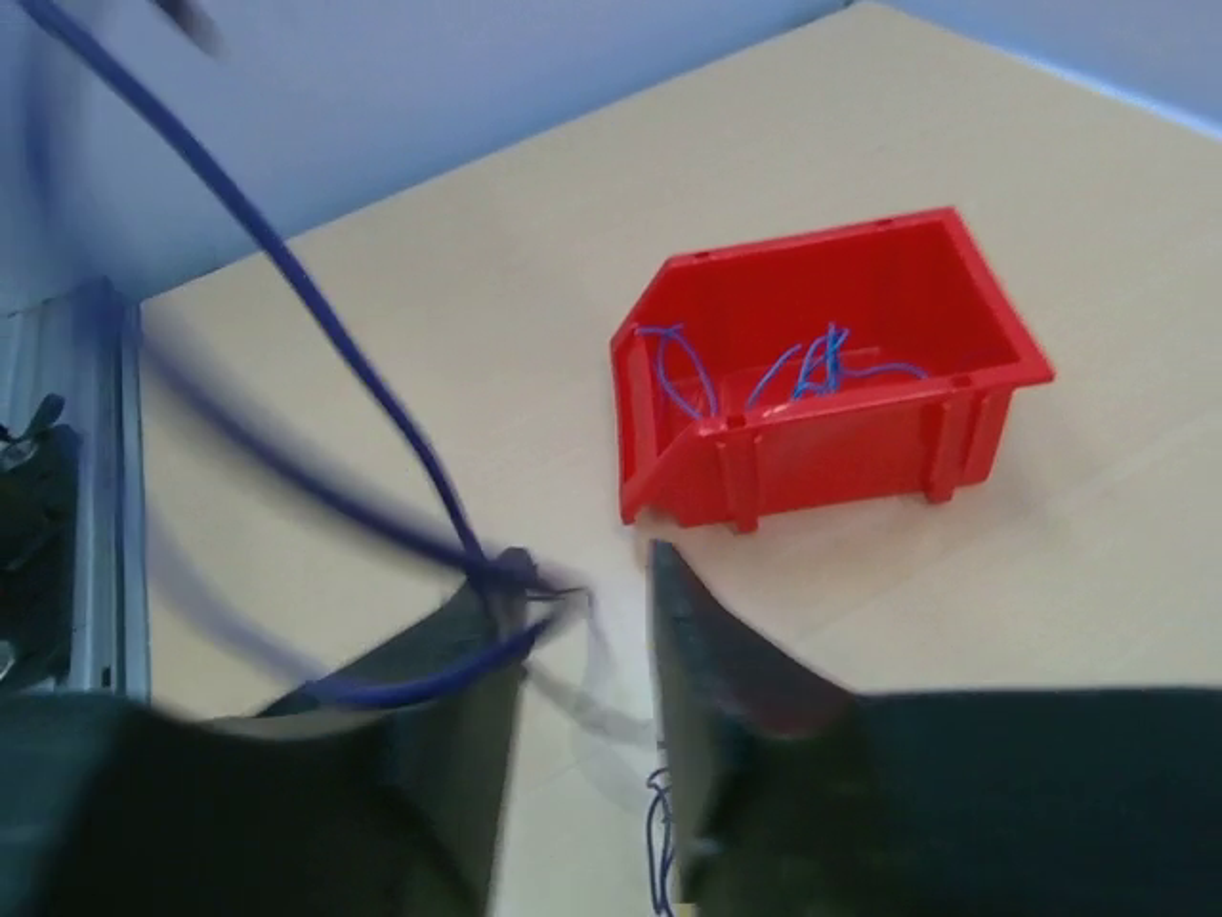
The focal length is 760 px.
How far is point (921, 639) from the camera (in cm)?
31.0
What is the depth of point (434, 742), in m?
0.069
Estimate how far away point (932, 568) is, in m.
0.329
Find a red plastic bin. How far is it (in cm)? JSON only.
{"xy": [909, 285], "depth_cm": 37.6}
